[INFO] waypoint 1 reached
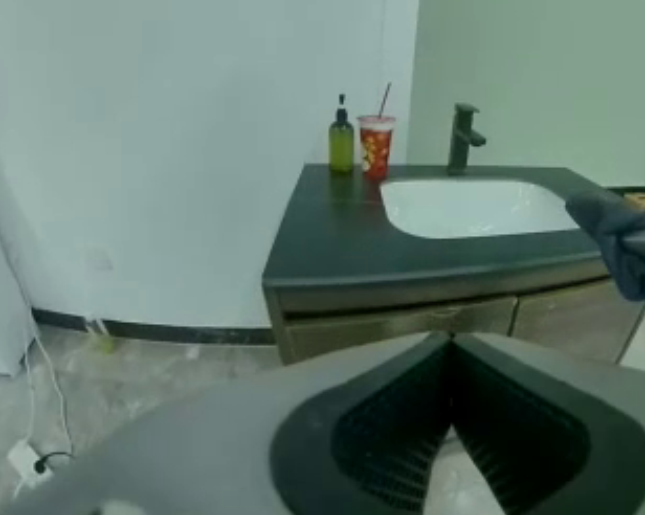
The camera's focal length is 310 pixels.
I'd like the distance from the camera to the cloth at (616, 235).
223 millimetres
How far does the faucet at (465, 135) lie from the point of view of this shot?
636 millimetres
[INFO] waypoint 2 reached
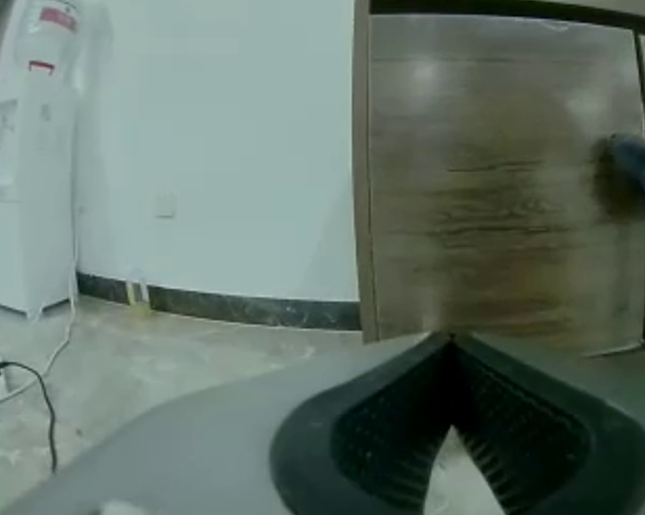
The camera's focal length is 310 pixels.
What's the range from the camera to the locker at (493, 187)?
310 millimetres
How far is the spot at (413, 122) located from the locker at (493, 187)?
119 millimetres
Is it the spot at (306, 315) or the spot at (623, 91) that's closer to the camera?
the spot at (623, 91)
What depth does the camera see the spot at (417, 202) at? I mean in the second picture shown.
338 millimetres
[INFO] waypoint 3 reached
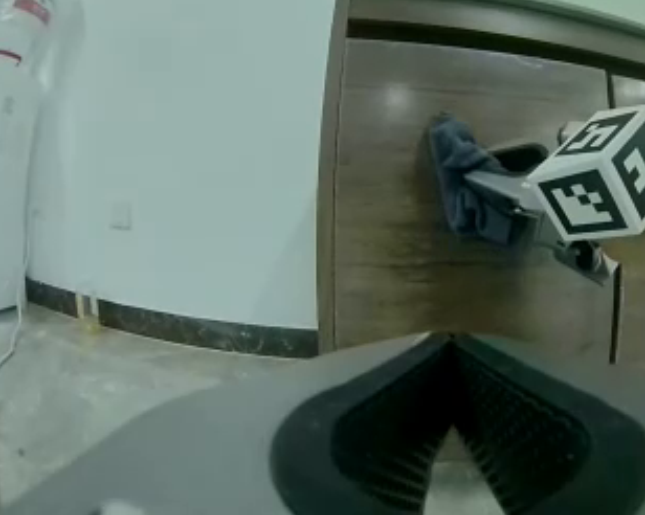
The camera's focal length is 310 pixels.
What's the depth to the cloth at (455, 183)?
303 millimetres
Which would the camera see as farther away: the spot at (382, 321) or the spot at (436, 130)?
the spot at (382, 321)
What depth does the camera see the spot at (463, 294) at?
339 millimetres
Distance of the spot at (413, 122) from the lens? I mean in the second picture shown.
319 millimetres
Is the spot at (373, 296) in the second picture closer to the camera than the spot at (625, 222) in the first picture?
no
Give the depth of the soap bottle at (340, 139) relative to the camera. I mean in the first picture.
677 millimetres
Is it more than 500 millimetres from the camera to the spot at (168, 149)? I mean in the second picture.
yes
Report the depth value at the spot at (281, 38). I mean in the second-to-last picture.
846 millimetres
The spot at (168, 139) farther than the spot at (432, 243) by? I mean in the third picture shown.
606 millimetres
